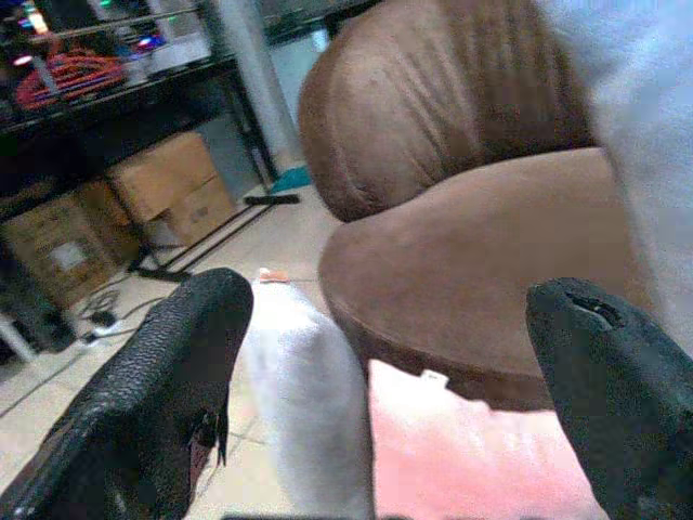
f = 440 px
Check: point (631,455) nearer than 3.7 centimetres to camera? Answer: Nope
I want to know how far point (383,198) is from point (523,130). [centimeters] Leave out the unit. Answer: 28.7
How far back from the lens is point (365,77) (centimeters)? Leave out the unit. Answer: 73.7
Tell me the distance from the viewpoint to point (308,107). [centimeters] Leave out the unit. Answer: 73.2
